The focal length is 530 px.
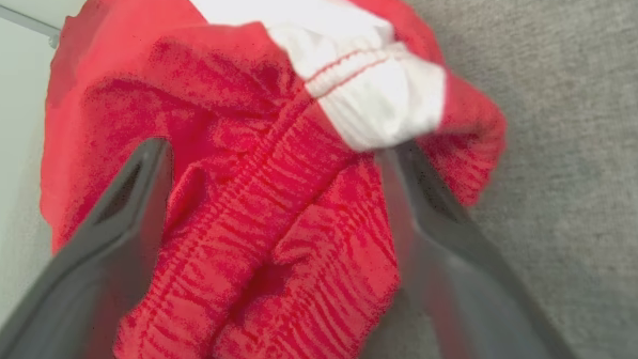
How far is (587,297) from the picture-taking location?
101 millimetres

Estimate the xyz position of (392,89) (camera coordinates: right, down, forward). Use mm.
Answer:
(13, -16, 91)

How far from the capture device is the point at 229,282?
0.114 metres

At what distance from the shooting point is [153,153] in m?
0.097

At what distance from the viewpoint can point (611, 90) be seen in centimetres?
9.9

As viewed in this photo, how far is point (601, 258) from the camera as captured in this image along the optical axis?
10.0 cm

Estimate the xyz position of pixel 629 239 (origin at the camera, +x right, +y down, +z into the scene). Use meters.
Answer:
(0.052, 0.010, 0.096)

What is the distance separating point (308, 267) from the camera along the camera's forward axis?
112 mm

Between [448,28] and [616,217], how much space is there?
54 millimetres

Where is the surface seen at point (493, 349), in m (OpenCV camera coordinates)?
(0.021, 0.021, 0.071)

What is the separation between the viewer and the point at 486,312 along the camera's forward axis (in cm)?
7.3

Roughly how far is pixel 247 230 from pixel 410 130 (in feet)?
0.138

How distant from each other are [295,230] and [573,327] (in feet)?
0.175

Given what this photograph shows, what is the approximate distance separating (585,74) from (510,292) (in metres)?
0.051

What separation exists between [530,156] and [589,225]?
0.054 ft

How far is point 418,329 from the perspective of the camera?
128mm

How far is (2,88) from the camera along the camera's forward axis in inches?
45.21
